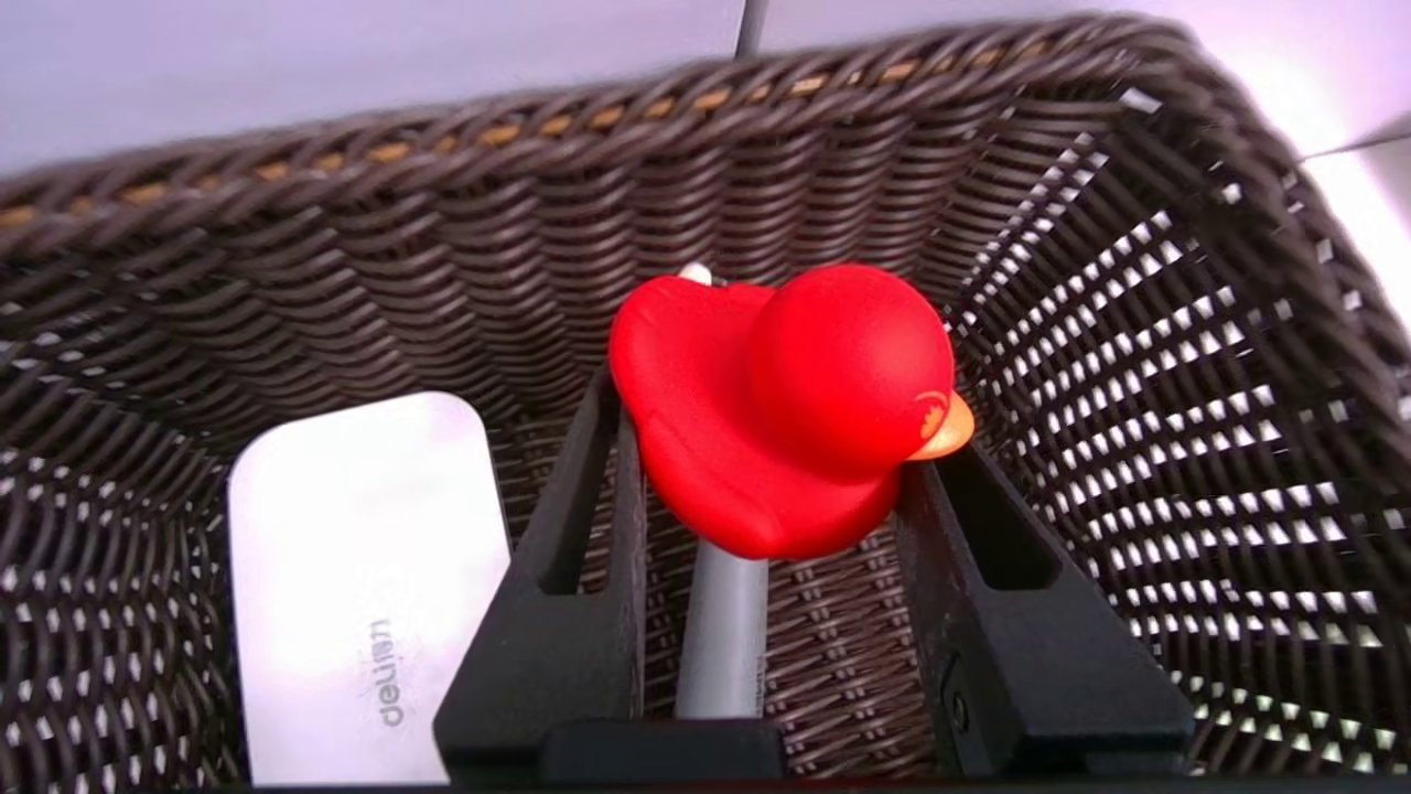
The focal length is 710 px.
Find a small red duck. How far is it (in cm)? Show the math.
Pixel: (786, 384)
Endpoints: (642, 451), (949, 344)
Size in the image = √((949 − 642)² + (451 − 344)²) = 325 px
Real size ≈ 4.3 cm
Distance from the camera = focal length × real size / size in the image = 710 × 4.3 / 325 = 9.4 cm
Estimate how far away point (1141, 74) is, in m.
0.16
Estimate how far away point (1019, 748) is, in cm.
6.5
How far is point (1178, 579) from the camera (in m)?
0.19
